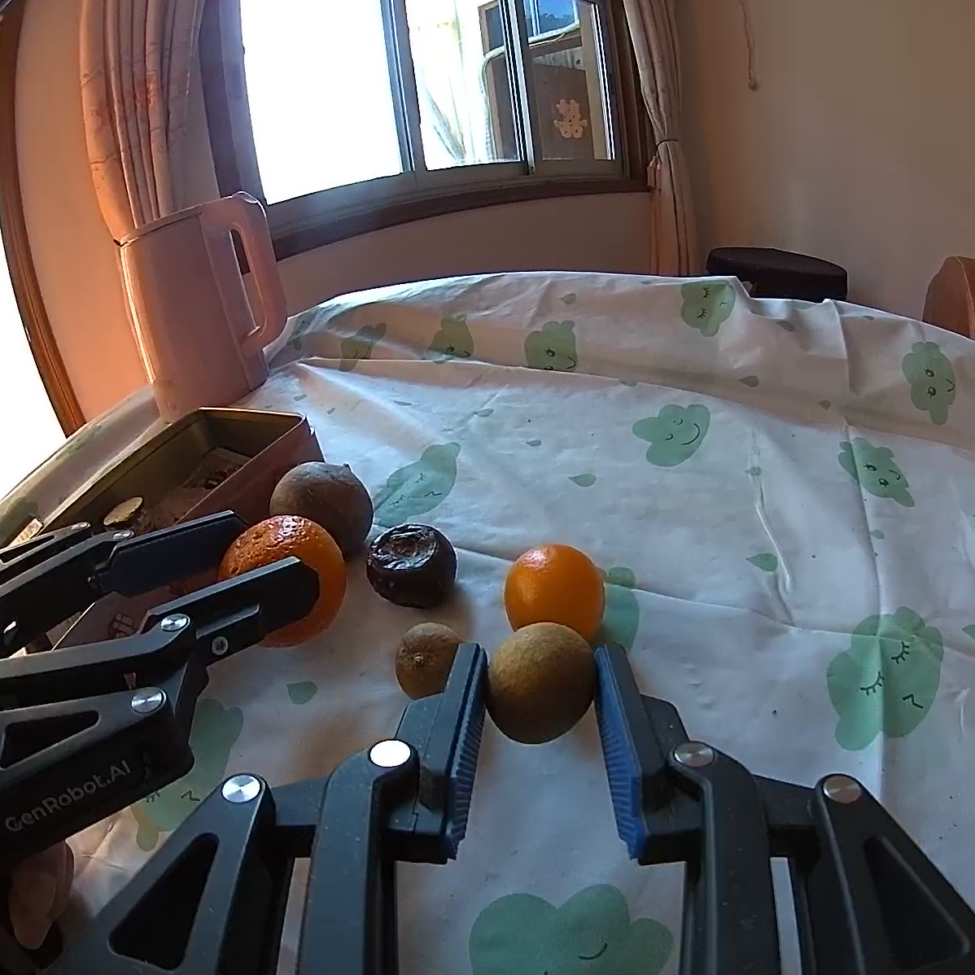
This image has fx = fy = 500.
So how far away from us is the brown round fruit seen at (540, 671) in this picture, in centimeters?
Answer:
approximately 10.6 centimeters
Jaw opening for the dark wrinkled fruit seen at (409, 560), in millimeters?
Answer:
approximately 36 millimeters
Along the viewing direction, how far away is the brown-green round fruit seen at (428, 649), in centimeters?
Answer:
approximately 15.5 centimeters
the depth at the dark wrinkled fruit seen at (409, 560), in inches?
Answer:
approximately 7.5 inches
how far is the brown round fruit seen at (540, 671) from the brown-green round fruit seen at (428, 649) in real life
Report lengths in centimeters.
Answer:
approximately 6.2 centimeters
